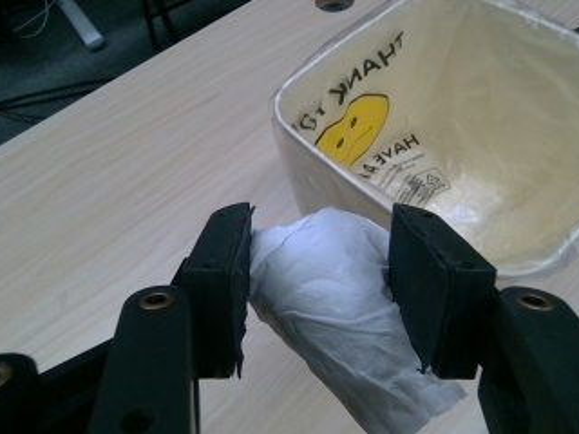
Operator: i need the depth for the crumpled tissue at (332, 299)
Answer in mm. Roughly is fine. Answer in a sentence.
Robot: The camera is 95 millimeters from the crumpled tissue at (332, 299).
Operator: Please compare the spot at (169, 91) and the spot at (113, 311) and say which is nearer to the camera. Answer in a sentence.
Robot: It's the spot at (113, 311).
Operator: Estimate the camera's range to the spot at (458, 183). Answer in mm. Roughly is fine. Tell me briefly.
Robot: Roughly 334 millimeters from the viewpoint.
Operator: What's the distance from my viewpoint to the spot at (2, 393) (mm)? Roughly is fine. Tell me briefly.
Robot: About 53 millimeters from the camera.
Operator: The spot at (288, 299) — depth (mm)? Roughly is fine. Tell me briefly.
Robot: Roughly 97 millimeters from the viewpoint.
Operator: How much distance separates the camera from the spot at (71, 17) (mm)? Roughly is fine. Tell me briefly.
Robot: 1580 millimeters or so.
